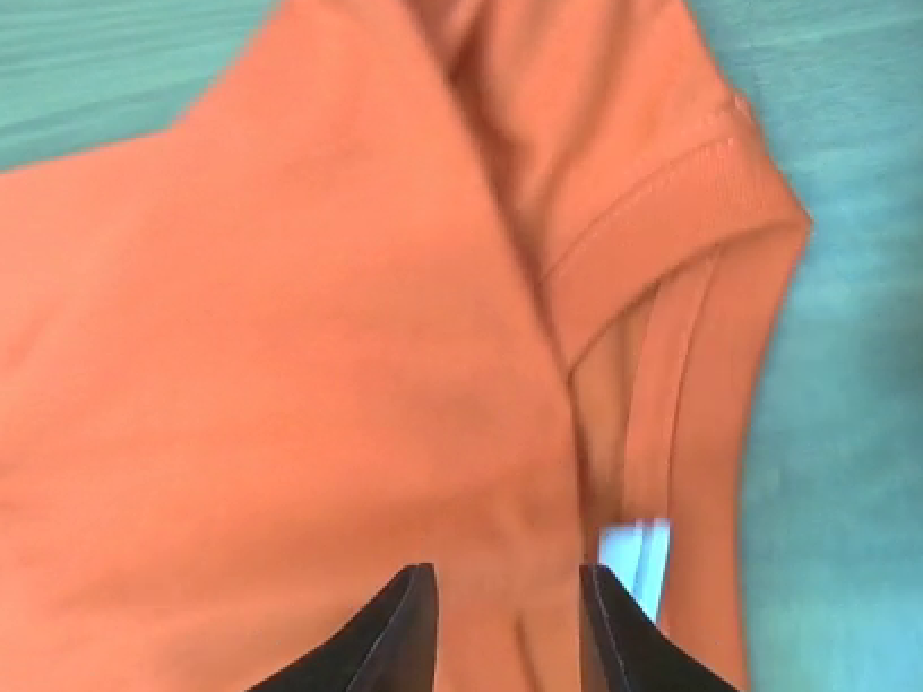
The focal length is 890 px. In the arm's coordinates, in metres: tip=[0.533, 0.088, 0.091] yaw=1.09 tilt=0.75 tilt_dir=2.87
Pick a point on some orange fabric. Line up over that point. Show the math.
Orange fabric: at (430, 299)
Spot straight below the gripper: (574, 503)
Error right in the image ≈ -0.036 m
Error up in the image ≈ 0.051 m
Image right, in the arm's axes = (cos(yaw), sin(yaw)) = (cos(1.09), sin(1.09)) = (0.462, 0.887)
Image up, in the arm's axes = (-sin(yaw), cos(yaw)) = (-0.887, 0.462)
Move = error right × image right + error up × image up = -0.036 × (0.462, 0.887) + 0.051 × (-0.887, 0.462) = (-0.062, -0.008) m
Goal = tip + move = (0.533, 0.088) + (-0.062, -0.008) = (0.471, 0.080) m
Length of the move = √((-0.062)² + (-0.008)²) = 0.063 m
Lined up before the move (within 0.02 m)? 0.063 ≥ 0.02, so no
